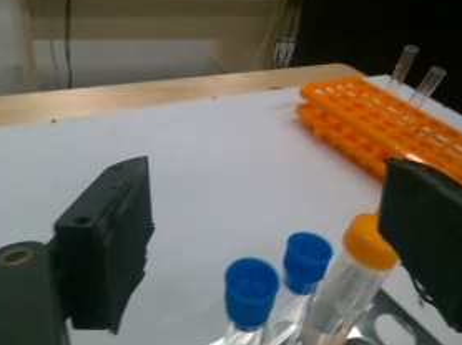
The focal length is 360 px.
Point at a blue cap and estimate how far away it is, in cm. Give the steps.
Location: (308, 251)
Edges: (300, 294), (312, 234)
Span in the image = √((312 − 300)² + (294 − 234)²) = 61 px
Actual span ≈ 2.2 cm
Depth = focal length × actual span ÷ span in the image = 360 × 2.2 ÷ 61 = 13.0 cm
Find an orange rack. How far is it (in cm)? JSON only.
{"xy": [369, 123], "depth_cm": 39.6}
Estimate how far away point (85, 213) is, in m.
0.07
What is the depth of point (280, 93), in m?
0.53
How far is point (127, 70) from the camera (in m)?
2.02
